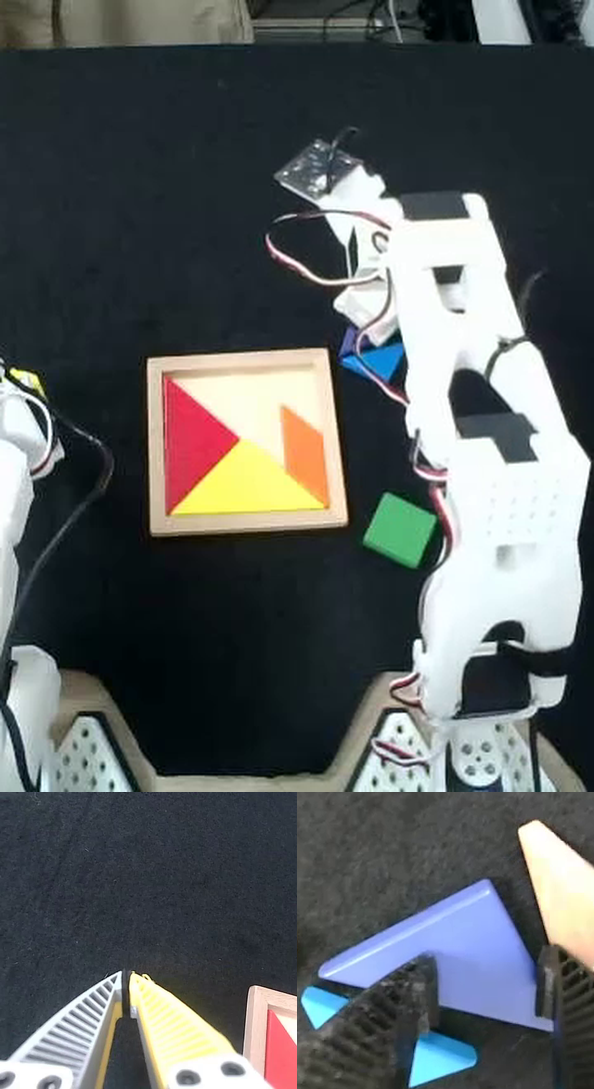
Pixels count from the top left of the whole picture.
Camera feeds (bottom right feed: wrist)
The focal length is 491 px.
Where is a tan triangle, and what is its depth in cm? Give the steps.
Position in the image: (579, 894)
Endpoints: (543, 924), (592, 864)
Span in pixels = sqrt((592 - 543)**2 + (924 - 864)**2) = 77 px
True span ~ 2.0 cm
Distance = focal length * true span / span in pixels = 491 * 2.0 / 77 = 12.8 cm
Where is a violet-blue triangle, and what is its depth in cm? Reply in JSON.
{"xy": [453, 948], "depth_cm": 12.5}
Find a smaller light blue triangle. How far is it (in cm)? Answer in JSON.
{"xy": [437, 1054], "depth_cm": 13.1}
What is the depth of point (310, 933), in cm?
12.6
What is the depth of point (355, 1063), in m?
0.092
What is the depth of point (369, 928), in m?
0.127
